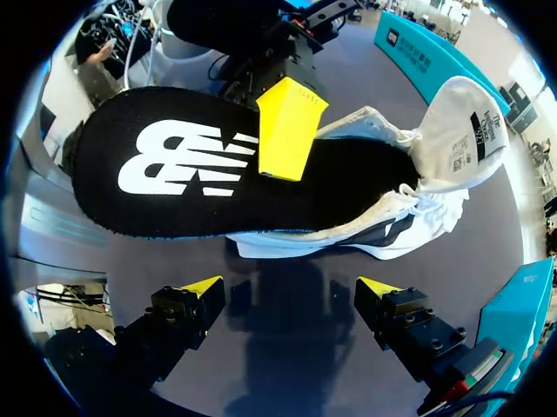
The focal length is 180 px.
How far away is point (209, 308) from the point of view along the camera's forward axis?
0.270 feet

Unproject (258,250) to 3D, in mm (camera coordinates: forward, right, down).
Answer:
(176, -32, 37)

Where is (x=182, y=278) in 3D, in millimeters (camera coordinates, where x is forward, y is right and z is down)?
(183, -130, 78)

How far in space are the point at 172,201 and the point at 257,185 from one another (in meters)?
0.034

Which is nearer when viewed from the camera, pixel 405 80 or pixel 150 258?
pixel 150 258

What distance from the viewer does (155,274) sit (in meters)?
0.183

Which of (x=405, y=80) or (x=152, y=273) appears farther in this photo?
(x=405, y=80)

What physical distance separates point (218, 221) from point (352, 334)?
0.636ft

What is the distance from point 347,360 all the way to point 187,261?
224 millimetres

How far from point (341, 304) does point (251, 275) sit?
102 mm

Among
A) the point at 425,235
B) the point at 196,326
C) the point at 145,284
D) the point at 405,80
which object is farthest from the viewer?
the point at 405,80

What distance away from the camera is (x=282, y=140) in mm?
68

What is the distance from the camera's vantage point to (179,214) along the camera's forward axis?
0.168 feet

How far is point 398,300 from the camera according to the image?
2.45 inches

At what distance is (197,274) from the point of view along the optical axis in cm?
18.5

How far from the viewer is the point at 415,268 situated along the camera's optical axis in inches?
7.16

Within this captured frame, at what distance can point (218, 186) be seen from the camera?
61 mm

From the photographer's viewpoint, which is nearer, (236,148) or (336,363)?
(236,148)

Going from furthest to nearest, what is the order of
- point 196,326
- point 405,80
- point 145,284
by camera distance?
point 405,80
point 145,284
point 196,326

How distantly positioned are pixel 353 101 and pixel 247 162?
0.912 ft

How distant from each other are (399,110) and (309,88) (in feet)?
0.981

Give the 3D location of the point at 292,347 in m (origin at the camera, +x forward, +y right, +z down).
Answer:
(0.162, 0.002, 0.147)

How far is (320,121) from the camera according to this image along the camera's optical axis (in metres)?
0.239
